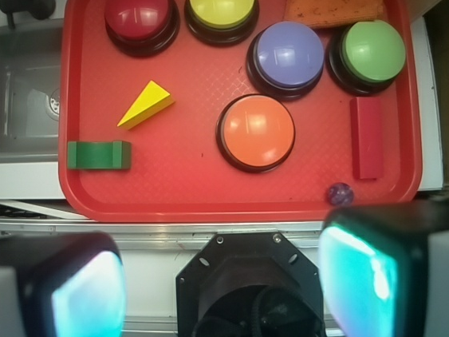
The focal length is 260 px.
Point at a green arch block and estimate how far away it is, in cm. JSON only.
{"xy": [98, 155], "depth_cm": 27.8}
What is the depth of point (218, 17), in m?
0.270
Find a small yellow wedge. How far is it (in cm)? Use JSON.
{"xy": [144, 105], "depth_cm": 27.0}
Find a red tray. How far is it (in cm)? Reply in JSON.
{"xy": [180, 192], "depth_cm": 29.0}
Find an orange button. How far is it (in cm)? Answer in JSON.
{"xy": [256, 130], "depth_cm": 26.4}
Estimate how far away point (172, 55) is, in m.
0.300
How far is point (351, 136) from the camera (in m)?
0.297
